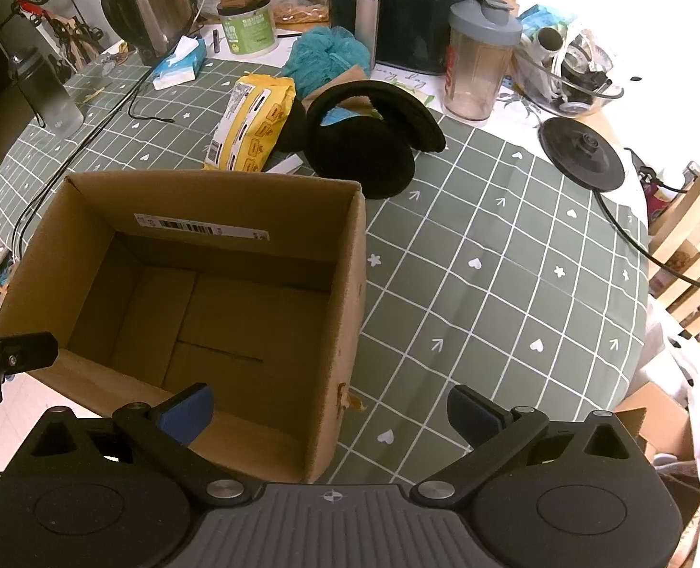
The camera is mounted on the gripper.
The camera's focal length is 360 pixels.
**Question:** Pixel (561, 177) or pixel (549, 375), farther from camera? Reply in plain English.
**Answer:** Between pixel (549, 375) and pixel (561, 177), the one that lies farther from the camera is pixel (561, 177).

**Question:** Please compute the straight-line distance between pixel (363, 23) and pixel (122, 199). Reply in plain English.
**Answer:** The actual distance between pixel (363, 23) and pixel (122, 199) is close to 0.382 m.

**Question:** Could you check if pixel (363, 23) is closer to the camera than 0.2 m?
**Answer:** no

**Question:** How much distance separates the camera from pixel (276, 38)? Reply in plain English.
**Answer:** Relative to the camera, pixel (276, 38) sits at a depth of 0.543 m.

